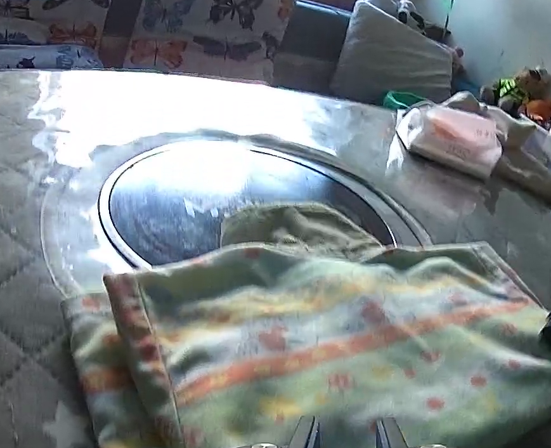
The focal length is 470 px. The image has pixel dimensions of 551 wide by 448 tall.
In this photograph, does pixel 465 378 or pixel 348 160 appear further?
pixel 348 160

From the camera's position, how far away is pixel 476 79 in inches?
93.01

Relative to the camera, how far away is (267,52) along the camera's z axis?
191.0 cm

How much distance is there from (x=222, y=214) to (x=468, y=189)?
1.121 feet

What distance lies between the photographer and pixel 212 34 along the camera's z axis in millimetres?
1793

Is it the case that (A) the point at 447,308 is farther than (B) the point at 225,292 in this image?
Yes

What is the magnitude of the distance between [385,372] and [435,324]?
2.37 inches

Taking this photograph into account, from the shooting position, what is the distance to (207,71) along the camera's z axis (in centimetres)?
180.9

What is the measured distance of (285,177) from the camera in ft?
1.457

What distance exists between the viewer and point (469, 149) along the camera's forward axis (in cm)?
58.4

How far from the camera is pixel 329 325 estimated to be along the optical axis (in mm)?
243

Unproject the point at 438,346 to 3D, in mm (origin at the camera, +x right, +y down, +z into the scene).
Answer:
(92, 69, 250)

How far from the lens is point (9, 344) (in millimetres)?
207

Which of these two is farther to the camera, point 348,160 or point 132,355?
point 348,160

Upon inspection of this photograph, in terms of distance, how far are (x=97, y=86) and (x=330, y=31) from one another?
5.681ft

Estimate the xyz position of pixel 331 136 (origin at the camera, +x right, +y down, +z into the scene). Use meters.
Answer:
(0.066, -0.109, 0.571)

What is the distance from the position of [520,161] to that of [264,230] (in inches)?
20.82

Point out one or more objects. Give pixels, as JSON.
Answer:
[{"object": "dark round glass inset", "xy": [193, 204]}]
